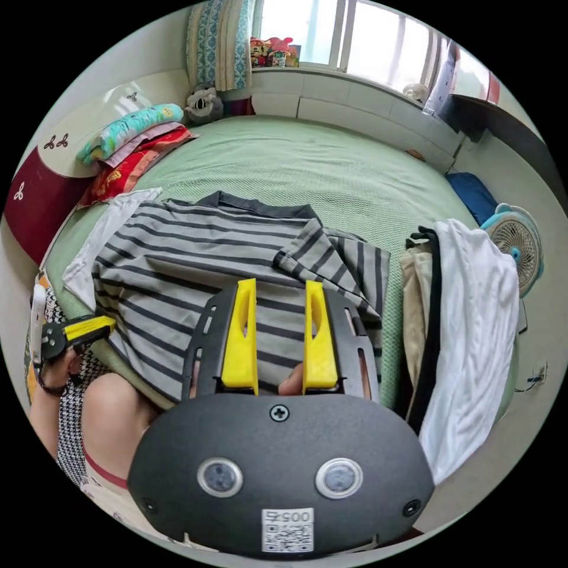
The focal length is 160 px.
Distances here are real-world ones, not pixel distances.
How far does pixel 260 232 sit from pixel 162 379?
288 millimetres

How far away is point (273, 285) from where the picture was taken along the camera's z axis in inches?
8.97

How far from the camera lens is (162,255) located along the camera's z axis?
0.254 metres

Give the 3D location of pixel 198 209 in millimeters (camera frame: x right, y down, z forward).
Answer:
(-186, -163, 300)

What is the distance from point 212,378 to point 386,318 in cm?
25.9

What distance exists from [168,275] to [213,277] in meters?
0.089

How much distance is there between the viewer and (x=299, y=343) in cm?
20.4

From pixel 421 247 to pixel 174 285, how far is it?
404 millimetres

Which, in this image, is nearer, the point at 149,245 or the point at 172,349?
the point at 172,349

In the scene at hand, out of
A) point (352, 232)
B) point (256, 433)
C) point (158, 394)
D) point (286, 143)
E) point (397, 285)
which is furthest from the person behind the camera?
point (286, 143)

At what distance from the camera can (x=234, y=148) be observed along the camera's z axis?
49.0 cm

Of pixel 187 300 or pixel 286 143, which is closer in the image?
pixel 187 300

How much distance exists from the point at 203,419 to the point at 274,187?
16.90 inches

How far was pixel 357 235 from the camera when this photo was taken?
30.6 cm

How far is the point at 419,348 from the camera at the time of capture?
0.530 feet

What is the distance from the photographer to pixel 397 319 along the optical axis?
9.21 inches

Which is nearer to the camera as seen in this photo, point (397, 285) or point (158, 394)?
point (158, 394)

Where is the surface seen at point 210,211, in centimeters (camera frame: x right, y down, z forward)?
(-15.6, -15.5, 30.0)

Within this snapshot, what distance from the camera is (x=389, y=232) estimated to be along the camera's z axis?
1.051 ft

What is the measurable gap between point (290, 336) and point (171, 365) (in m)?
0.177

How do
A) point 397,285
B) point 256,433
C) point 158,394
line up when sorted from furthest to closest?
point 397,285
point 158,394
point 256,433

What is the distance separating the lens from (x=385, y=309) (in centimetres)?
24.0

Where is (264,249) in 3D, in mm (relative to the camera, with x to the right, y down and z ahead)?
(-35, -61, 265)
